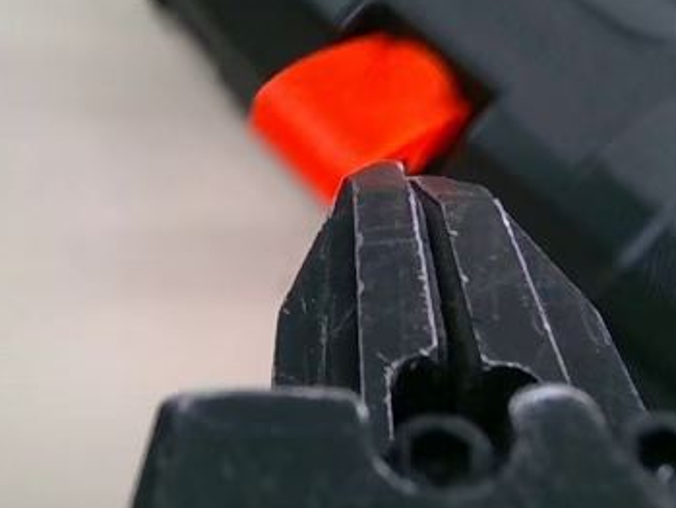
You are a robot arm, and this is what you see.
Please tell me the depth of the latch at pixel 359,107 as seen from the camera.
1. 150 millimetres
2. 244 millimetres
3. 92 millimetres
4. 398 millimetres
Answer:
1. 150 millimetres
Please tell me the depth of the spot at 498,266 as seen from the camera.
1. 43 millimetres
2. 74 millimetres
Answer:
2. 74 millimetres
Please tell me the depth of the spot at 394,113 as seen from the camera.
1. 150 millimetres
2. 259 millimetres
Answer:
1. 150 millimetres
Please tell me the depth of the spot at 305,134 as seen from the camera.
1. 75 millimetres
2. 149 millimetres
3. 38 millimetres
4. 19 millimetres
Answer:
2. 149 millimetres
